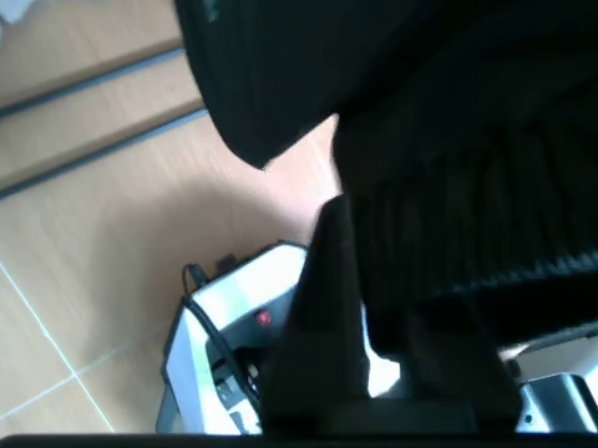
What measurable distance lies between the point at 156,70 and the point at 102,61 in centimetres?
12.2

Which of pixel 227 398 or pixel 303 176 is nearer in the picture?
pixel 227 398

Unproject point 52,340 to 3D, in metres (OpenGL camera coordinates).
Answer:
(-0.584, -0.279, -1.024)

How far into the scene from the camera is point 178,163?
1107mm

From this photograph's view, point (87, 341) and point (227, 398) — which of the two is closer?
point (227, 398)

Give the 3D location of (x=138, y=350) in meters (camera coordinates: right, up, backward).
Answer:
(-0.407, -0.324, -1.083)

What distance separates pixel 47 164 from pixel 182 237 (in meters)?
0.35

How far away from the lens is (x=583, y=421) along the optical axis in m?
0.29

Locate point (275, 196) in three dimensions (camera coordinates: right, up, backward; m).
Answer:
(-0.063, 0.082, -1.186)

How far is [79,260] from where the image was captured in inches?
40.88

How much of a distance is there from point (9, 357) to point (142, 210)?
1.459 ft

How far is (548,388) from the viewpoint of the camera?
30.4 centimetres

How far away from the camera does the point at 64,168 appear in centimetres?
102.0

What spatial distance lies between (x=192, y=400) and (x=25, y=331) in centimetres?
47.2

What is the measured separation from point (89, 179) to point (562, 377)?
1059 mm

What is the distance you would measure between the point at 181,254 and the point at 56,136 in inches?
15.90

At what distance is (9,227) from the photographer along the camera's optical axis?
99.5cm

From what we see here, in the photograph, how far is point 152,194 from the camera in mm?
1088

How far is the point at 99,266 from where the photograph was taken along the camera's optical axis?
105.2 centimetres

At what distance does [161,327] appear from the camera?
1.10 meters
